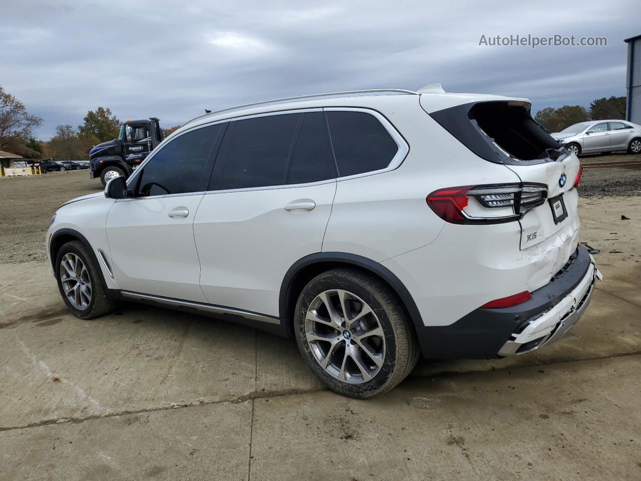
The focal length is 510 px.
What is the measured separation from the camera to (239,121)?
3771 millimetres

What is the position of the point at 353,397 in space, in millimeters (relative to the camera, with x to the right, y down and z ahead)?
(208, 978, 3186)

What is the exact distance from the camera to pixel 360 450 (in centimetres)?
270

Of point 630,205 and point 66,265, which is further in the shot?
point 630,205

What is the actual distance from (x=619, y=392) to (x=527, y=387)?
0.51m

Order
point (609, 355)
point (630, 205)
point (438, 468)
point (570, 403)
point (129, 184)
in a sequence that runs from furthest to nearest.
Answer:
point (630, 205) > point (129, 184) > point (609, 355) > point (570, 403) > point (438, 468)

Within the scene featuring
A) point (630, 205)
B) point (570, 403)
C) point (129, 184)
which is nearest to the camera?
point (570, 403)

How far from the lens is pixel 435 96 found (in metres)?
2.92

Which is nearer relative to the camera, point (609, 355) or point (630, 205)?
point (609, 355)

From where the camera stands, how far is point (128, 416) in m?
3.17

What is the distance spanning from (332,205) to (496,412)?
5.03ft

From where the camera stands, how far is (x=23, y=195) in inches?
845

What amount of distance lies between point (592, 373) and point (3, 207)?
18347mm

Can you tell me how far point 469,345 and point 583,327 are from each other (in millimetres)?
1854

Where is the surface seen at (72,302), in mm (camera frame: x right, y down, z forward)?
(-2430, 612, 5016)

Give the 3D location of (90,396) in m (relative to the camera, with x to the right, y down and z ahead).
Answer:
(-1.55, 1.05, 3.44)

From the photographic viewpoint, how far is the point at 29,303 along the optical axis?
18.3ft

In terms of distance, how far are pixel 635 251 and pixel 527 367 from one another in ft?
11.9

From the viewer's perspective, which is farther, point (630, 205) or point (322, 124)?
point (630, 205)

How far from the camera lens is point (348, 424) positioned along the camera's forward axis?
295cm

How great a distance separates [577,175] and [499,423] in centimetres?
173

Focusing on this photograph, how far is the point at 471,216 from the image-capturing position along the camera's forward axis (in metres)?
2.56

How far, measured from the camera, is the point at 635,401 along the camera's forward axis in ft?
9.74
